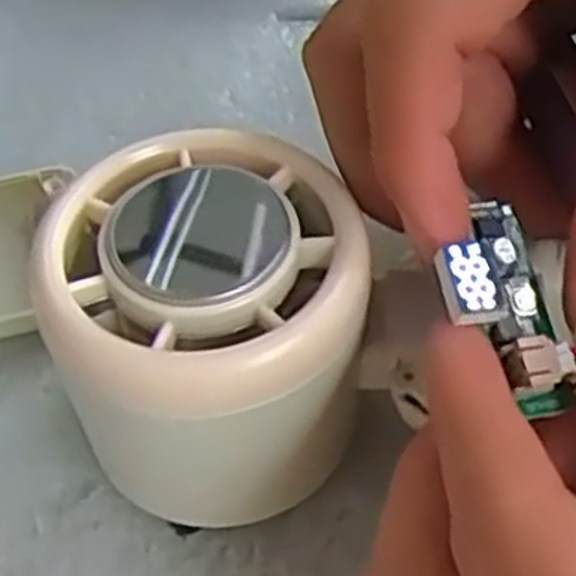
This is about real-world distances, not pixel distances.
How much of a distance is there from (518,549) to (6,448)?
126 mm

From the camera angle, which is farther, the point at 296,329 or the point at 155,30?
the point at 155,30

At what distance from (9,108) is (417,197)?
159 millimetres

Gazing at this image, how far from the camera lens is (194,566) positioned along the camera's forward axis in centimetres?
19.1

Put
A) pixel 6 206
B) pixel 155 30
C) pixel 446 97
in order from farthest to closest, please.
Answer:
pixel 155 30, pixel 6 206, pixel 446 97

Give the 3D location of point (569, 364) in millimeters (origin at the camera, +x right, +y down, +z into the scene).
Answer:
(45, 12, 154)

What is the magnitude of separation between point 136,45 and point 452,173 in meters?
0.153

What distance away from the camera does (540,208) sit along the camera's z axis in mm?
194

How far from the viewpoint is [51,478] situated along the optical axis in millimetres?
206

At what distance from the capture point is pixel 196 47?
0.901 feet

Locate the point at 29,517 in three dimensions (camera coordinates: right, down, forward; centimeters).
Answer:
(-5.0, 4.5, 20.1)

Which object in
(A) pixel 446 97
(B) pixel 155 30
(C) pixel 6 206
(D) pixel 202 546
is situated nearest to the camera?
(A) pixel 446 97

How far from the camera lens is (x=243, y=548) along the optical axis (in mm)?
191

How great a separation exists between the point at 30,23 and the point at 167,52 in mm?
48

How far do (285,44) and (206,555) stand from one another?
14.5cm

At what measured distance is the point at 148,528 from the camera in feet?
0.641

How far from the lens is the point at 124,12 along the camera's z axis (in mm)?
288

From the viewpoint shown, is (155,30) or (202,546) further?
(155,30)

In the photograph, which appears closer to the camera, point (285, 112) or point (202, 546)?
point (202, 546)

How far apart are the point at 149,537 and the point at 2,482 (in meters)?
0.034

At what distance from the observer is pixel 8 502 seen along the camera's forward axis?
203 mm

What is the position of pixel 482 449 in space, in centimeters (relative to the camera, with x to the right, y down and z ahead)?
(2.6, 2.2, 13.1)

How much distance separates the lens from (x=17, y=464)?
0.682 feet
